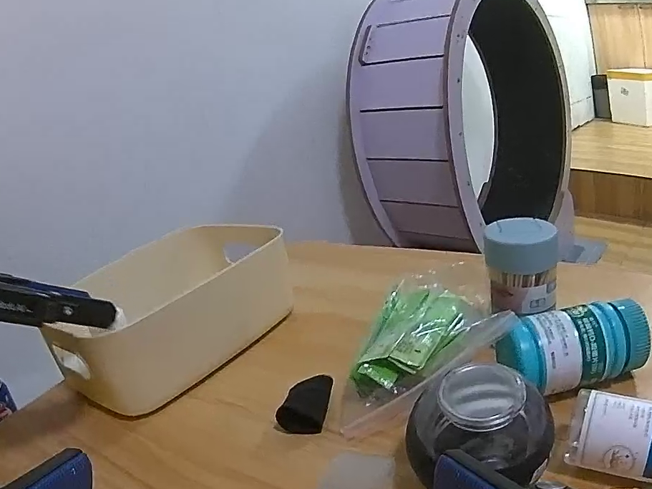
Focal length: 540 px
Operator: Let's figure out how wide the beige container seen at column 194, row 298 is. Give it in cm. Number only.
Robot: 19.6
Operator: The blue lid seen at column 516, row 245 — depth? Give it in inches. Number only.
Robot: 11.5
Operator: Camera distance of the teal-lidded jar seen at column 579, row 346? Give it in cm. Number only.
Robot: 25.6
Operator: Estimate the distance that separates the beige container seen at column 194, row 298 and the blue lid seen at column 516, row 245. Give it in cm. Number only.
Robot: 21.2
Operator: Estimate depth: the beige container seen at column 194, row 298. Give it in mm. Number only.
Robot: 362
